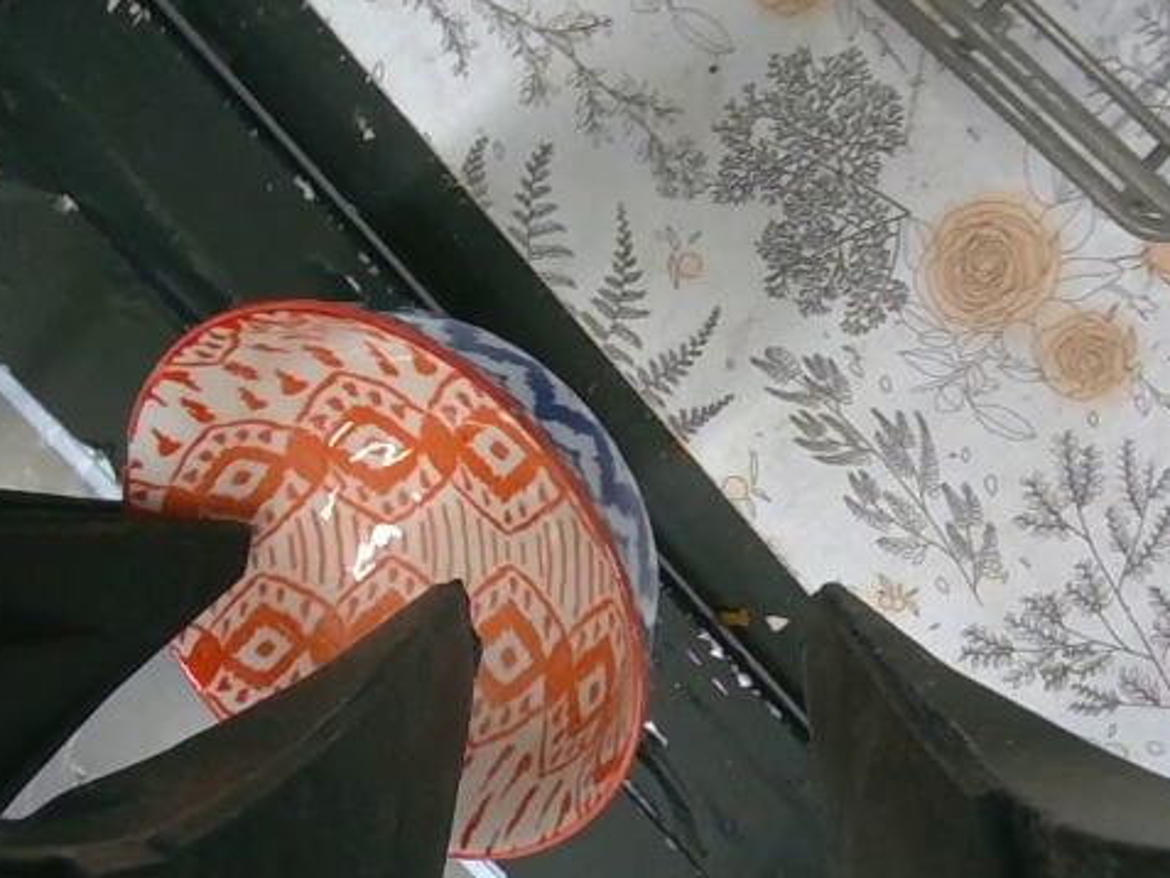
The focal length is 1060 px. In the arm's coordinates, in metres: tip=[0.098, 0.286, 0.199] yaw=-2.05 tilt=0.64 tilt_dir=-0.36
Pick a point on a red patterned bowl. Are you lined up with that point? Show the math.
Red patterned bowl: pixel (322, 430)
Spot straight below the gripper: (698, 386)
Gap right in the image ≈ -0.071 m
Gap up in the image ≈ 0.011 m, after correcting for the viewing angle (in raw pixels, the point is below the landing spot)
Image right, in the arm's axes = (cos(yaw), sin(yaw)) = (cos(-2.05), sin(-2.05)) = (-0.461, -0.887)
Image up, in the arm's axes = (-sin(yaw), cos(yaw)) = (0.887, -0.461)
Move = gap right · image right + gap up · image up = -0.071 · (-0.461, -0.887) + 0.011 · (0.887, -0.461) = (0.042, 0.058) m
Target = tip + move = (0.098, 0.286) + (0.042, 0.058) = (0.140, 0.344) m
Length of the move = √(0.042² + 0.058²) = 0.072 m
Lined up (within 0.02 m)? 0.072 ≥ 0.02, so no
